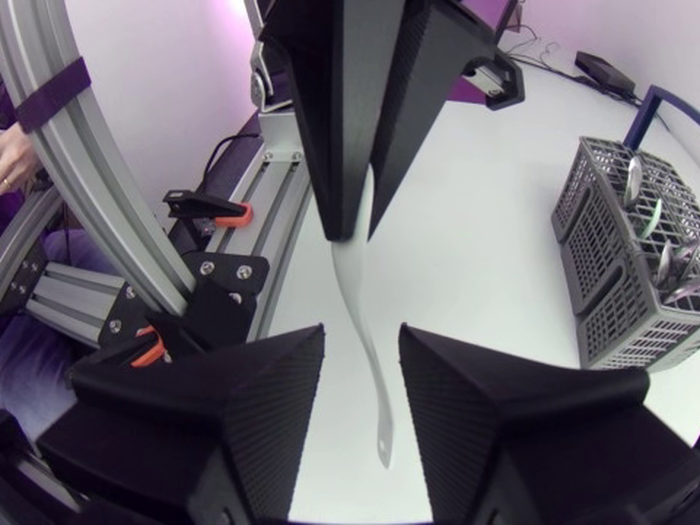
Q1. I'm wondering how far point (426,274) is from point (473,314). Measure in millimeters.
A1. 62

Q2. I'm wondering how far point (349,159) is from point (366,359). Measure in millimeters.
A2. 224

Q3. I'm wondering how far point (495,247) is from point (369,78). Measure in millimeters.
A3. 306

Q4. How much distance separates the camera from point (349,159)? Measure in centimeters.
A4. 8

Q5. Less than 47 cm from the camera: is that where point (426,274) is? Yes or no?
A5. yes

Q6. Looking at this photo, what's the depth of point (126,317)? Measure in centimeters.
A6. 26

